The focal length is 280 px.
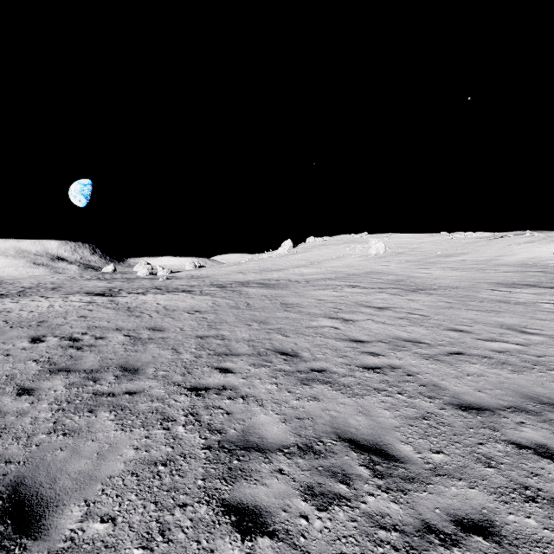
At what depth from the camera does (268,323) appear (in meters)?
11.6

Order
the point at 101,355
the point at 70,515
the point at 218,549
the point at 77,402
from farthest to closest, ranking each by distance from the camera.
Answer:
1. the point at 101,355
2. the point at 77,402
3. the point at 70,515
4. the point at 218,549

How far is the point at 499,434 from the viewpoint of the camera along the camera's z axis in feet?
13.9

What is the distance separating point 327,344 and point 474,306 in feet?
31.0

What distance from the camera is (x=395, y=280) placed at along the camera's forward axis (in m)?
23.7

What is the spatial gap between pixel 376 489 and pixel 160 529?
7.83 ft

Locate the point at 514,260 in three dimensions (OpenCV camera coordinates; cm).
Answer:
(2362, -159, 2753)

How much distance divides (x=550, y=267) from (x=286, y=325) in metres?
26.2

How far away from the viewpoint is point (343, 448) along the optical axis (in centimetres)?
396

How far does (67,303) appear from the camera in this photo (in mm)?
18234

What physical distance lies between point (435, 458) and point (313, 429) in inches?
66.9

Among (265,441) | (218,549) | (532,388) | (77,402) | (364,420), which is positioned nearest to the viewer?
(218,549)

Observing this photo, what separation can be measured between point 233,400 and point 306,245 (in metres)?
59.0

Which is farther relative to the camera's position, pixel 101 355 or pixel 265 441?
pixel 101 355

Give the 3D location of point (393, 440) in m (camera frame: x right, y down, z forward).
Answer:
(1.74, 2.44, 4.14)

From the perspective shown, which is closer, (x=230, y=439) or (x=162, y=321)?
(x=230, y=439)

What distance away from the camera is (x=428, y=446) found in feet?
13.1

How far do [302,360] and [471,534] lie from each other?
4.90 meters

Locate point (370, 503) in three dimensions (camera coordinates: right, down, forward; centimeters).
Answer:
(104, 250, 306)

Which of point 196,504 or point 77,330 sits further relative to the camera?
point 77,330

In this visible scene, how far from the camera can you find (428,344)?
28.0ft

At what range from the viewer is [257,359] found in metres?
7.57

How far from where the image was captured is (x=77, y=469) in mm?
3590
